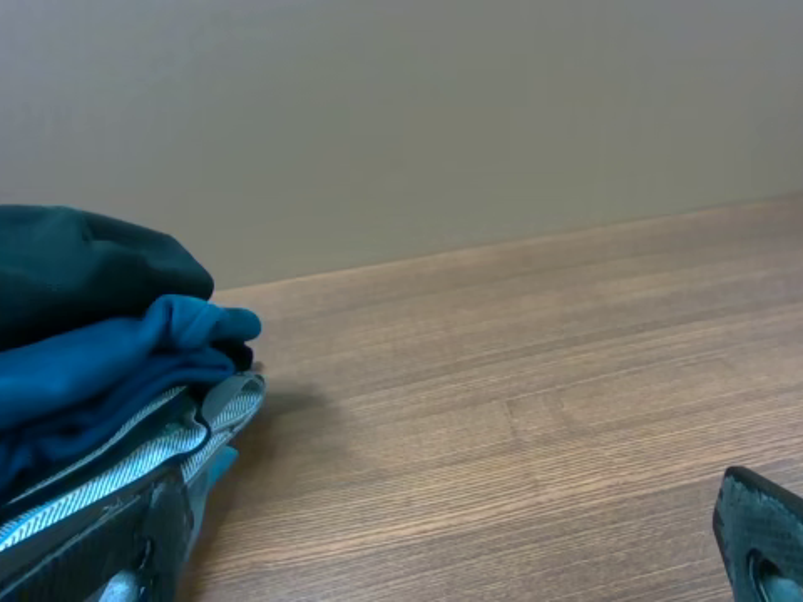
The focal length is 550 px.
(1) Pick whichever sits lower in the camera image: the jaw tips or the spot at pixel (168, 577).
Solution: In the camera image, the spot at pixel (168, 577) appears lower than the jaw tips.
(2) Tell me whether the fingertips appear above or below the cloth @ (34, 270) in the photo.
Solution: In the photo, the fingertips are below the cloth @ (34, 270).
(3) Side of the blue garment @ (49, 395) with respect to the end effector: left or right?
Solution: I'd say left.
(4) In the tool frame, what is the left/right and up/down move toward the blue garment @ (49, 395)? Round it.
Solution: Go 18 centimetres to the left and 7 centimetres down.
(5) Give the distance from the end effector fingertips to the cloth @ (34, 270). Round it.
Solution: Close to 26 centimetres.
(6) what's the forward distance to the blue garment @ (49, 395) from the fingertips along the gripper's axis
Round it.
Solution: Close to 12 centimetres.
